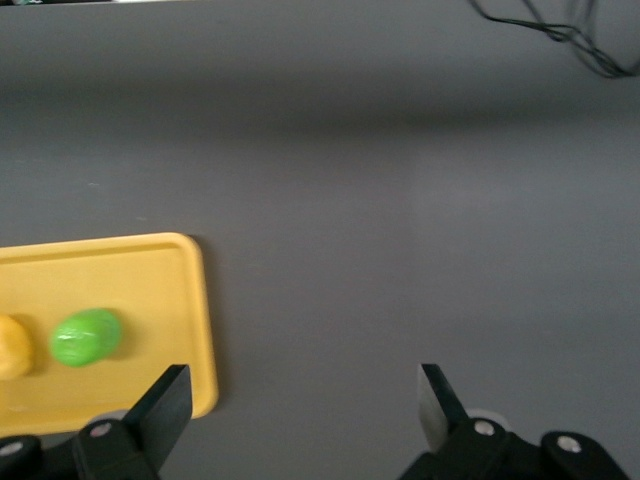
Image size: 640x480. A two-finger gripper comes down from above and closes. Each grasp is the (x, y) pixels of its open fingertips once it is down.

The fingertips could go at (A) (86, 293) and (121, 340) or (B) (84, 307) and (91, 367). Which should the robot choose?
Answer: B

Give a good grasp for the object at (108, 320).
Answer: [[67, 309], [104, 365]]

